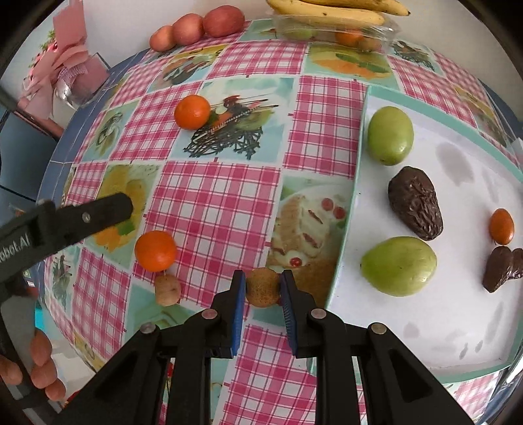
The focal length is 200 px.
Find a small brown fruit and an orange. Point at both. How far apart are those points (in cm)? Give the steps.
Small brown fruit: at (262, 280), depth ≈ 11.8 cm
Orange: at (193, 110), depth ≈ 16.3 cm
Gap in the image plane ≈ 15.9 cm
Depth gap = 16.3 - 11.8 = 4.5 cm
Straight-line distance = √(gap in the image plane² + depth gap²) = √(15.9² + 4.5²) = 16.5 cm
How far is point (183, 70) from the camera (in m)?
0.23
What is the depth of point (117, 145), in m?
0.22
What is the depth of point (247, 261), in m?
0.15
